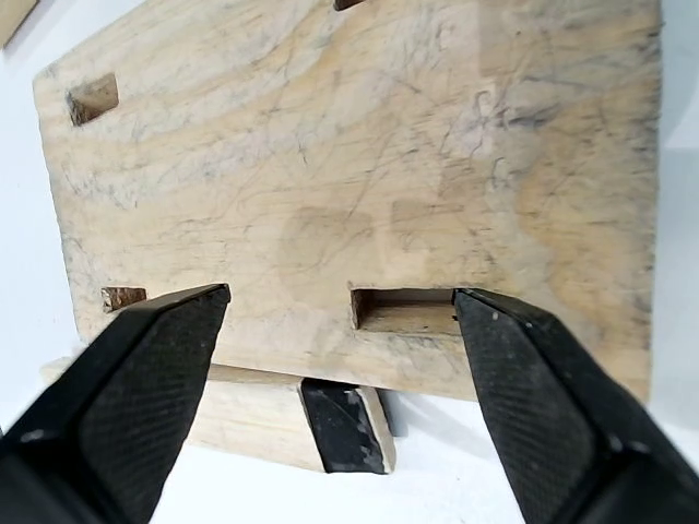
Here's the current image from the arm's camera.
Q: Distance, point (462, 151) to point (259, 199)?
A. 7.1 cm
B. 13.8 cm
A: A
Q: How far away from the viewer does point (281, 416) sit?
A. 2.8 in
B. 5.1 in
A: B
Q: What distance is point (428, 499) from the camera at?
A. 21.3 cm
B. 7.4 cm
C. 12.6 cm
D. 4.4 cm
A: C
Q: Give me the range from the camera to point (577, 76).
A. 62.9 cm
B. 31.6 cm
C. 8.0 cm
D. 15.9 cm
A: C
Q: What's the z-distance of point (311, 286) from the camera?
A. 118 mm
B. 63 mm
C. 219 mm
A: A
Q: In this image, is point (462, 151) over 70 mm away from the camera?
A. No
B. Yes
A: B
